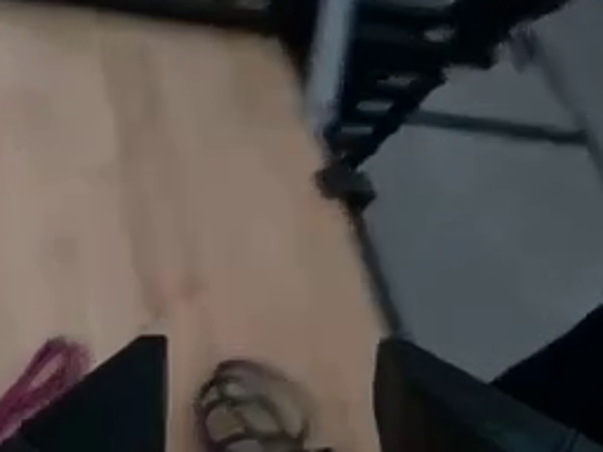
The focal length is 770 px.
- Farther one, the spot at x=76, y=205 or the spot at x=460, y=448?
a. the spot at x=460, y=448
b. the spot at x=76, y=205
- b
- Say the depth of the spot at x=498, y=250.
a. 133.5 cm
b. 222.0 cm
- b
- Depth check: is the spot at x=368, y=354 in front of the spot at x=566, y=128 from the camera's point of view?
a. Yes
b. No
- a
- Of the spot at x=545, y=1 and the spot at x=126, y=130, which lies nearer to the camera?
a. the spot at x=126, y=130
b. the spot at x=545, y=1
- a
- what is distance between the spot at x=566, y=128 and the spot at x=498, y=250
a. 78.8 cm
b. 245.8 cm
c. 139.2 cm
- a
